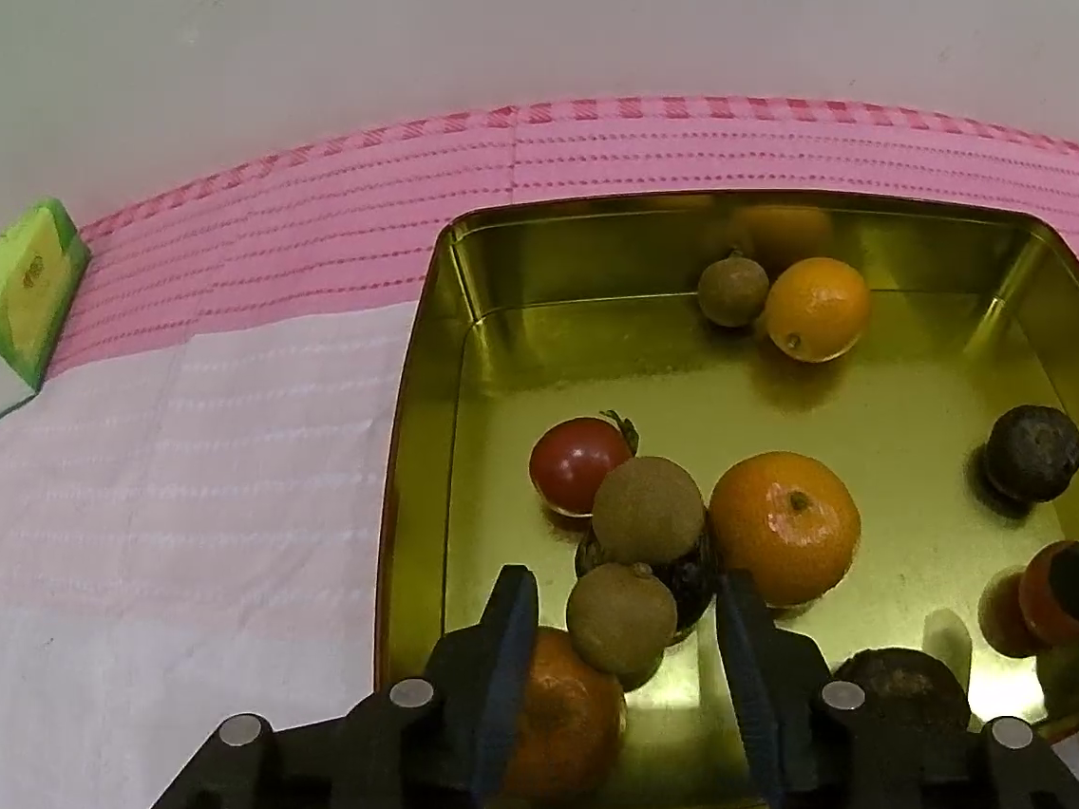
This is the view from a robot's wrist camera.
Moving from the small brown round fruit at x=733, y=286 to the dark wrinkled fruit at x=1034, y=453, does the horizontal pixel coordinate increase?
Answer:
yes
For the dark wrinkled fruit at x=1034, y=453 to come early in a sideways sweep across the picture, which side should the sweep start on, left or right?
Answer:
right
